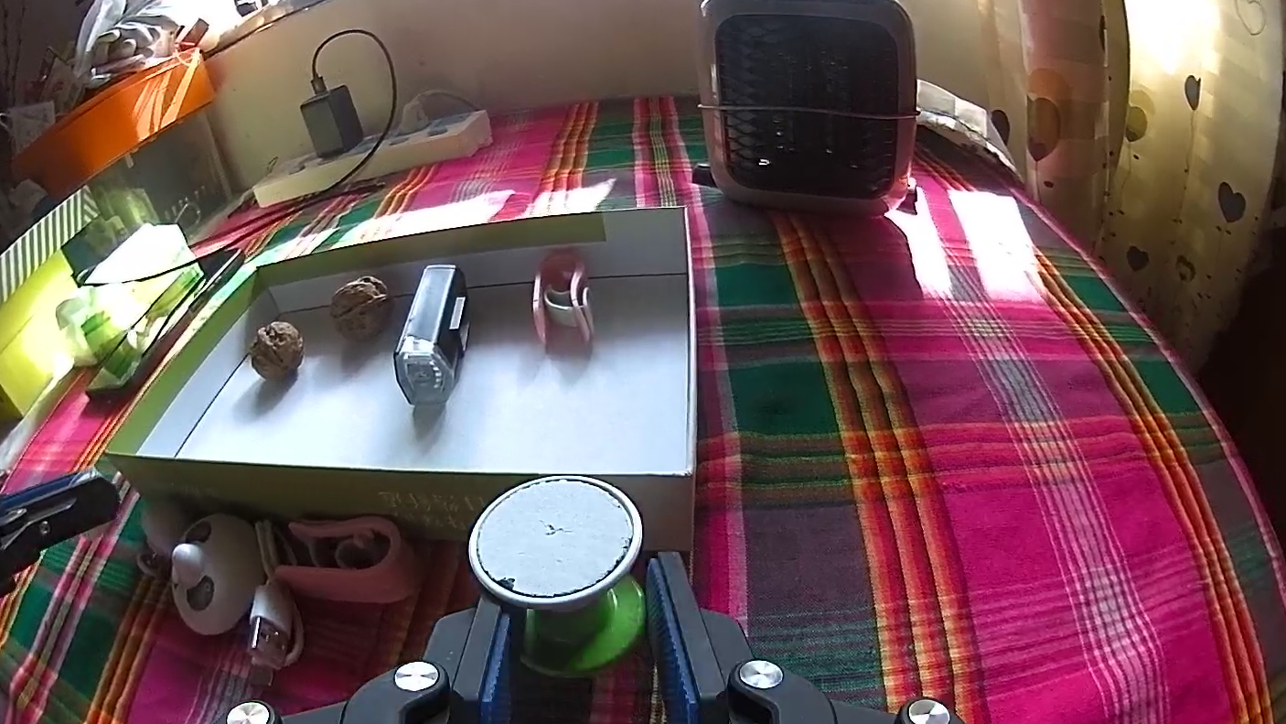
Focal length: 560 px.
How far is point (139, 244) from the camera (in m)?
0.357
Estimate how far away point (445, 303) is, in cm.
22.5
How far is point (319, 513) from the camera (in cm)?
17.0
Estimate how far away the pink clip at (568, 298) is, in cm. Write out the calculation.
Actual size ≈ 2.3 cm
Edge pixels: (532, 302), (588, 296)
Apparent size = √((588 − 532)² + (302 − 296)²) = 56 px
Distance = focal length × actual size / apparent size = 560 × 2.3 / 56 = 23.0 cm
